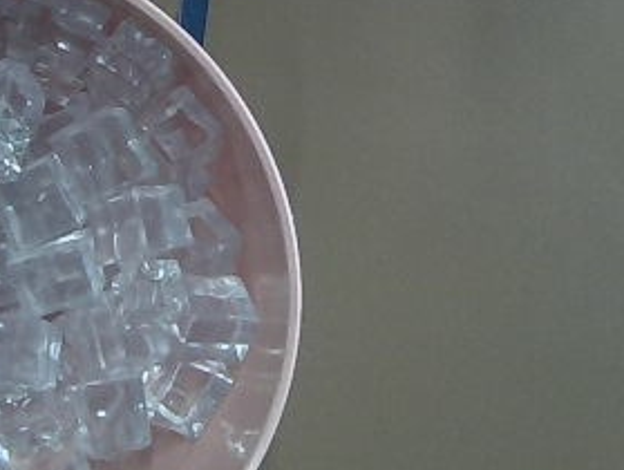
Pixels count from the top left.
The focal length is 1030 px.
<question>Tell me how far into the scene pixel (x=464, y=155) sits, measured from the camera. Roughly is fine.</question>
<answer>381 millimeters</answer>
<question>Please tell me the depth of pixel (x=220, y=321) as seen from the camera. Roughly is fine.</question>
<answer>329 millimeters</answer>
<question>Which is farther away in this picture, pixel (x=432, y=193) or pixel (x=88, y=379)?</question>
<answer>Pixel (x=432, y=193)</answer>
